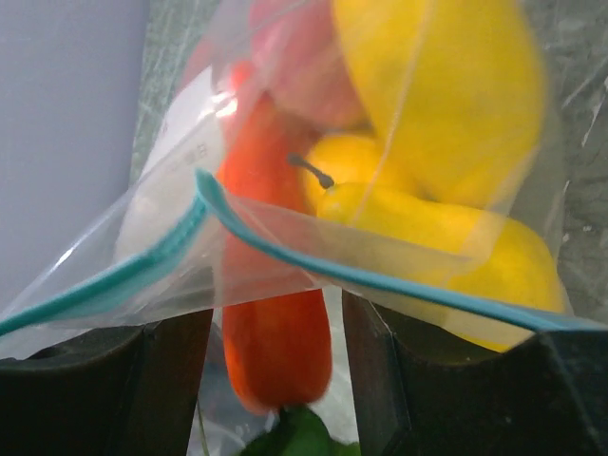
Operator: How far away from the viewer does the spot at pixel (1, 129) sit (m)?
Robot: Approximately 0.466 m.
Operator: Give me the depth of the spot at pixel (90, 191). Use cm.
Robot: Approximately 56.2 cm.
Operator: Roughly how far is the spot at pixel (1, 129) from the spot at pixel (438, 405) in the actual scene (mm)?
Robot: Approximately 571 mm.
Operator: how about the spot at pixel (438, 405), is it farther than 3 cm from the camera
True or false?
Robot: True.
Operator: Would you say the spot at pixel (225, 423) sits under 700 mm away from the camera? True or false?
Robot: True.
